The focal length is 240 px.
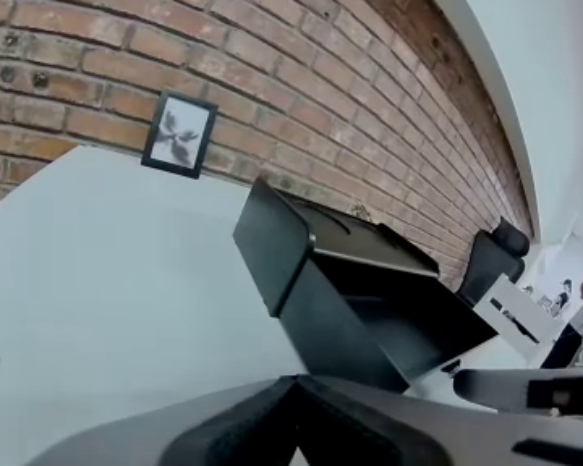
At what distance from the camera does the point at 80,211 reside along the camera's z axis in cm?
20.4

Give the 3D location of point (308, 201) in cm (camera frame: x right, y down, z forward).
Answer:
(2.2, -4.1, 31.7)

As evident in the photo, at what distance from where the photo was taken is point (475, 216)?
1.183 metres

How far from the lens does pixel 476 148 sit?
89.6 centimetres

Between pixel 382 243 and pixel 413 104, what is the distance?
1.909 ft

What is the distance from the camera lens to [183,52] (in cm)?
37.9

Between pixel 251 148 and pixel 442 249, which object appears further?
pixel 442 249

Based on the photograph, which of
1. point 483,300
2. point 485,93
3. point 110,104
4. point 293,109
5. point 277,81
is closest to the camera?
point 110,104

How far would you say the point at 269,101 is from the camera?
0.493 metres

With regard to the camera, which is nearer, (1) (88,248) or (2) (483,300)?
(1) (88,248)

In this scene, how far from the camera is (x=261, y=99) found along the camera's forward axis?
0.485m

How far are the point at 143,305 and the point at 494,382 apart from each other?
0.254 m

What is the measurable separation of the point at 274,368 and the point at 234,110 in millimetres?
484

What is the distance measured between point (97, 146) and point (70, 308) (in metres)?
0.412

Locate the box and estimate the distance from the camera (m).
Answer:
(289,251), 0.190 m

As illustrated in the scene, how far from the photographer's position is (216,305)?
18.3cm

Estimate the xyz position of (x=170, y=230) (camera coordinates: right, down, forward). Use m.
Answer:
(-0.132, -0.004, 0.251)

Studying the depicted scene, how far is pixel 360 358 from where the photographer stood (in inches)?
5.26
